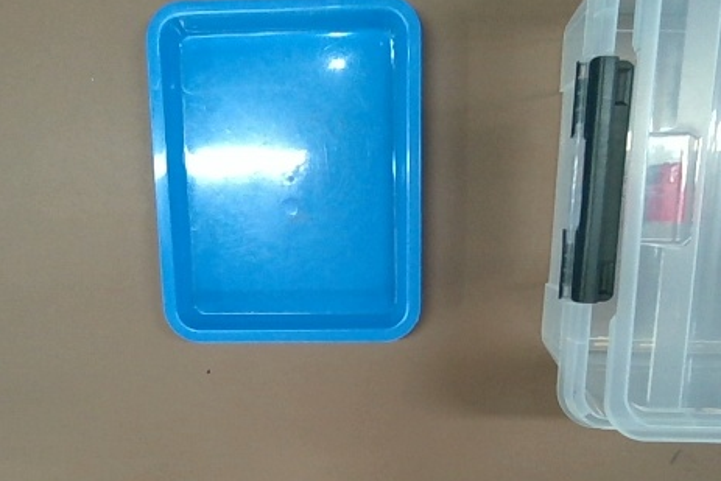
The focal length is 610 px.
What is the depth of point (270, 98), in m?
0.604
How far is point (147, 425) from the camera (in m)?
0.670
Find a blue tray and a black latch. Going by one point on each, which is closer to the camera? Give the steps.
Blue tray: pixel (287, 98), depth: about 60.3 cm
Black latch: pixel (601, 106), depth: about 43.7 cm
Depths: 43.7 < 60.3
Closer: black latch
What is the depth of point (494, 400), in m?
0.650
